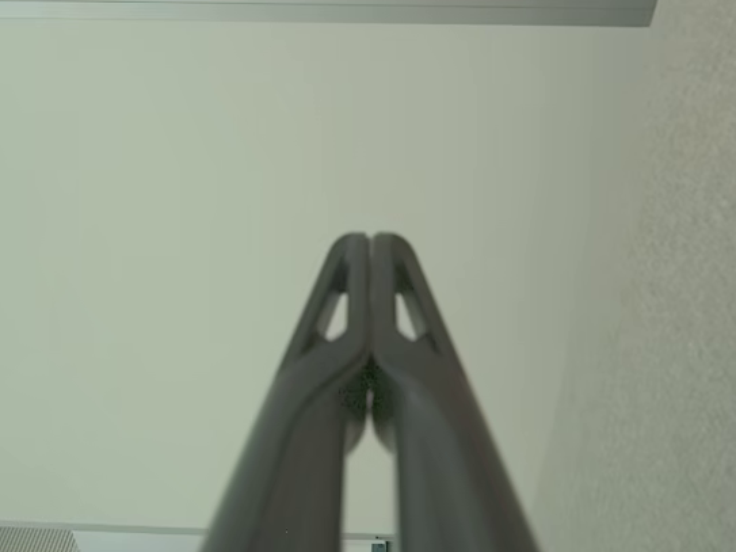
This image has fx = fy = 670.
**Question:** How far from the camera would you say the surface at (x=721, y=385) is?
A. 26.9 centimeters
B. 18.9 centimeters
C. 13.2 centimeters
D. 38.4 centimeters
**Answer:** A.

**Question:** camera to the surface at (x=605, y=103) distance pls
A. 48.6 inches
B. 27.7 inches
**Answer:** B.

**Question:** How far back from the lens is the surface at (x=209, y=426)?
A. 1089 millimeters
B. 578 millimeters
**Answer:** A.

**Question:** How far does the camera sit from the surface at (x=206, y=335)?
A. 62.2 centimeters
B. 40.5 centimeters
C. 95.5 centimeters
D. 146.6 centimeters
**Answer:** C.

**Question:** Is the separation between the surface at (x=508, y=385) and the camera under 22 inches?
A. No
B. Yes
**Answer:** A.

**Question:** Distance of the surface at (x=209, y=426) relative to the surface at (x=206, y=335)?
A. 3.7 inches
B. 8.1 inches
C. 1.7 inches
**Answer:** B.

